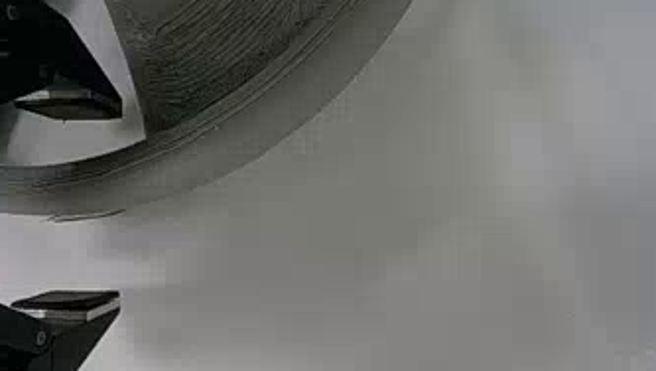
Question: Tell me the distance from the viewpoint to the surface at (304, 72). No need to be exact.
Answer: 12 centimetres.

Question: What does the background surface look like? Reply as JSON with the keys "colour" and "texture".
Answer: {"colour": "grey", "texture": "smooth and plain"}

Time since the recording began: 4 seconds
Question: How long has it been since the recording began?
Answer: 4 seconds

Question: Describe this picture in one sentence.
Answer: Two black gripper jaws are at the left, with a curved grey item that has a darker, ridged area at the upper left, against a plain pale grey background.

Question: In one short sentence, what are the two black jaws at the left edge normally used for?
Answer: They are used for gripping and holding objects.

